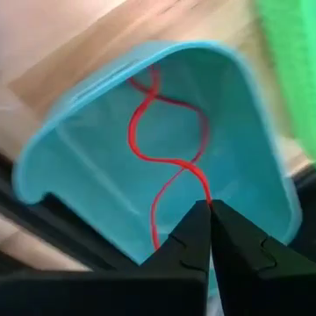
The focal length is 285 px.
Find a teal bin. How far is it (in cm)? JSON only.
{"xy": [77, 167], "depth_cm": 16.3}
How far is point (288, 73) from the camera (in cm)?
16.7
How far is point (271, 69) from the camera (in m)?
0.188
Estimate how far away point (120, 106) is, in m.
0.164
